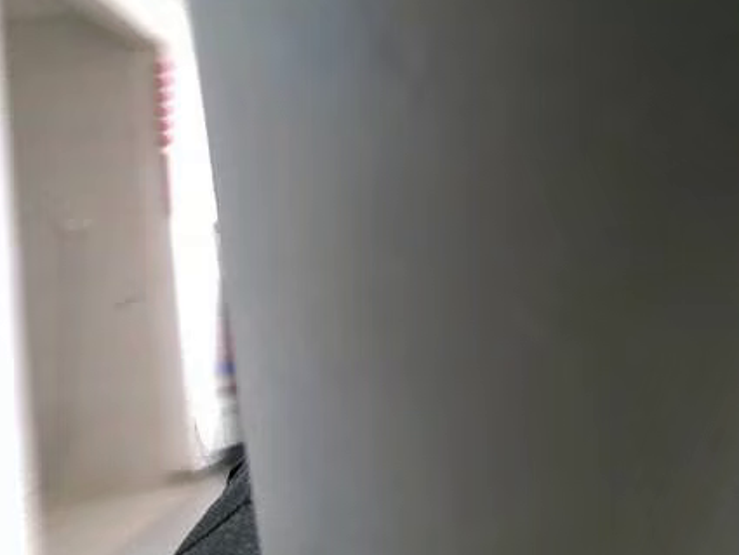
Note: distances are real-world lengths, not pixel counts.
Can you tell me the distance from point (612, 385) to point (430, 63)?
0.072 ft

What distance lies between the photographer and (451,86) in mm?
39

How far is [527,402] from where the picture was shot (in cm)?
4.3

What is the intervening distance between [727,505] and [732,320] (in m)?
0.014

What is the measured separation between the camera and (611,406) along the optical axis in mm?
43

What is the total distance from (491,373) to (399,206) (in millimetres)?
12

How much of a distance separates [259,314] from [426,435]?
15 mm

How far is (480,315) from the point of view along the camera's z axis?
0.138ft

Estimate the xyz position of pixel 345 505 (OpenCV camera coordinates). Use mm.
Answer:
(-2, 17, 50)

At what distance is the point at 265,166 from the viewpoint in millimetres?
47

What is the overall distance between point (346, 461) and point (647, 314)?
23 mm

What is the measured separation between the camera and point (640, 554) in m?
0.046

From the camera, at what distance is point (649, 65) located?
3.7cm

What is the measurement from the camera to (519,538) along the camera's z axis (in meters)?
0.047

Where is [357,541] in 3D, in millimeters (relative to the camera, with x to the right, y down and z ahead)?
(-1, 20, 51)

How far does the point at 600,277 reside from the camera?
1.58 inches

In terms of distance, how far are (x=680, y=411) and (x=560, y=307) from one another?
1.1cm

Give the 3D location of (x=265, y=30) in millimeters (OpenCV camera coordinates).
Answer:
(-6, -15, 44)
